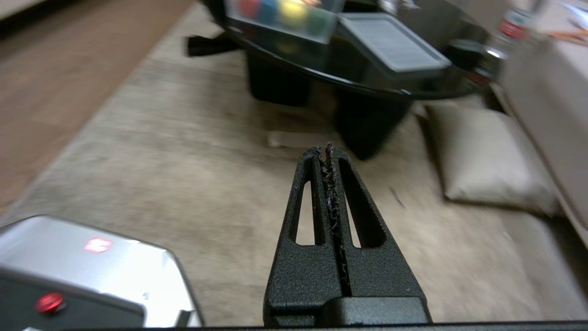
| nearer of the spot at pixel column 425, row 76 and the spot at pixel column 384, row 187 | spot at pixel column 425, row 76 |
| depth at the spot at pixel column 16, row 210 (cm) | 73.5 |
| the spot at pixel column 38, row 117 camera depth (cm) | 94.0 |
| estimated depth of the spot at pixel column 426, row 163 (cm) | 111.6 |
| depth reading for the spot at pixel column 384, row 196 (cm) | 97.1 |
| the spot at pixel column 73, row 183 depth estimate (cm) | 81.0 |
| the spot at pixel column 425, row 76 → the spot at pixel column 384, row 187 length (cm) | 41.3 |
